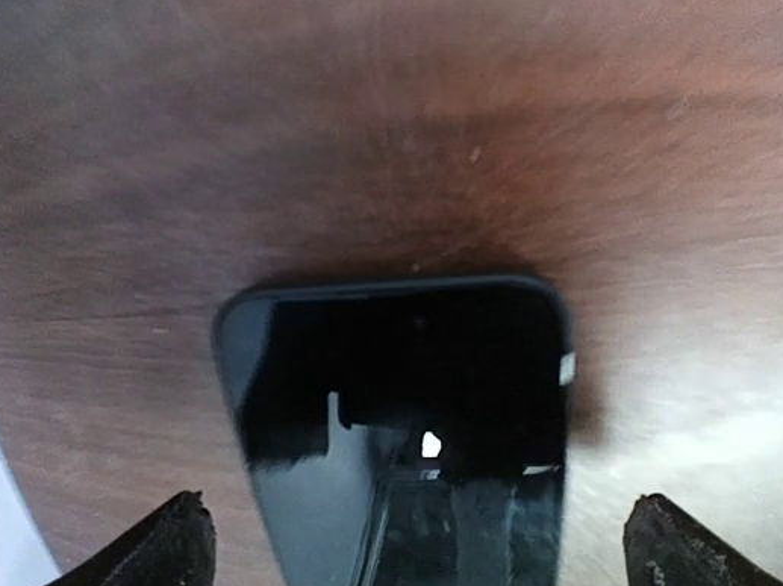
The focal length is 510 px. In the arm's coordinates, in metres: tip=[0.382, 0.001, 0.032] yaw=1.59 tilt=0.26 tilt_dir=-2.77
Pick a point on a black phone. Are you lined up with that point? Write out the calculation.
Black phone: pixel (402, 388)
Going straight down, the gripper lands at: (426, 489)
Error right in the picture ≈ -0.005 m
Error up in the picture ≈ 0.025 m
Picture right, in the arm's axes = (cos(yaw), sin(yaw)) = (cos(1.59), sin(1.59)) = (-0.019, 1.000)
Picture up, in the arm's axes = (-sin(yaw), cos(yaw)) = (-1.000, -0.019)
Move = error right * picture right + error up * picture up = -0.005 * (-0.019, 1.000) + 0.025 * (-1.000, -0.019) = (-0.025, -0.005) m
New position = tip + move = (0.382, 0.001) + (-0.025, -0.005) = (0.357, -0.004) m
Length of the move = sqrt((-0.025)^2 + (-0.005)^2) = 0.025 m
Lined up (within 0.02 m)? 0.025 >= 0.02, so no
